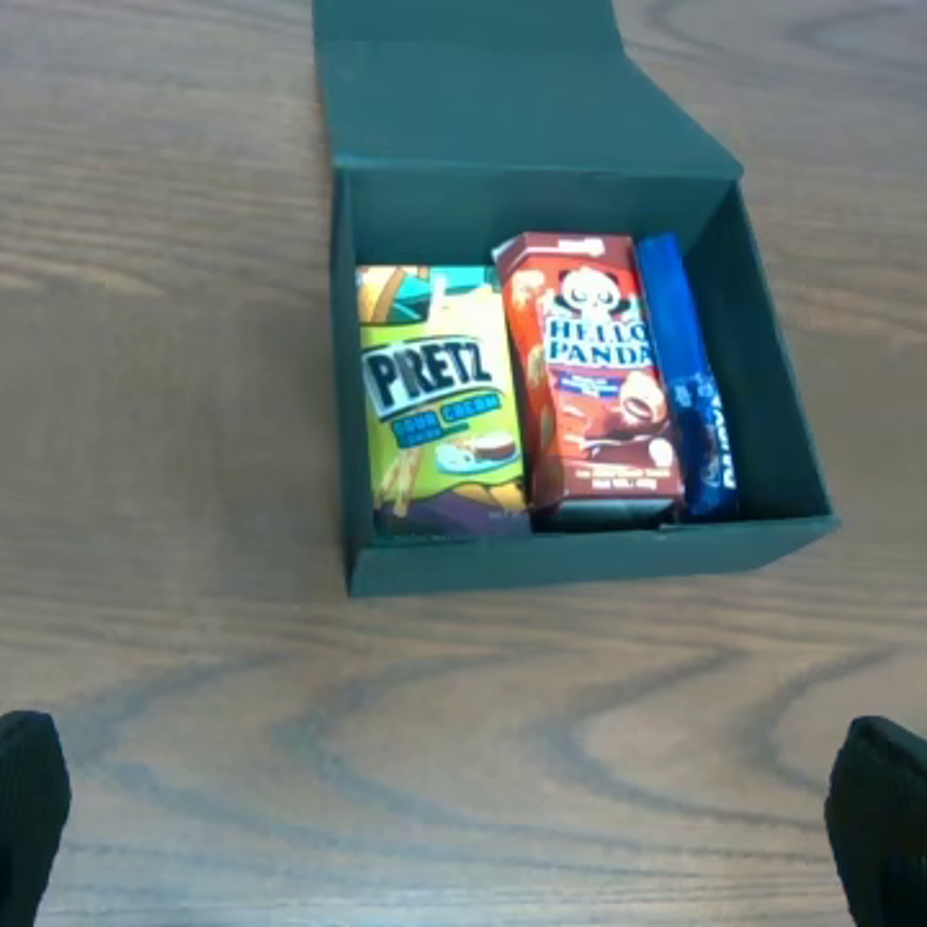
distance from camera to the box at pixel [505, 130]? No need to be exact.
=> 42 centimetres.
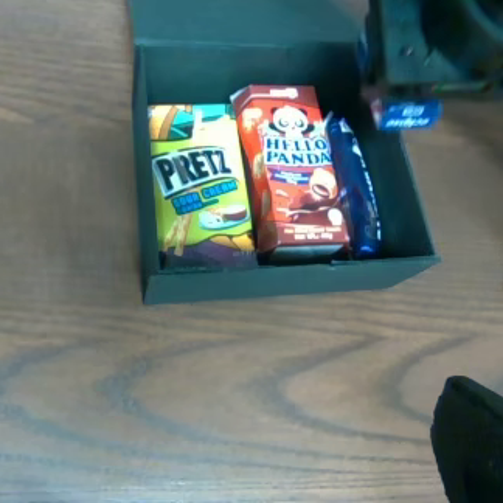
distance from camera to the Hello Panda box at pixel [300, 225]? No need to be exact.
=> 37 centimetres.
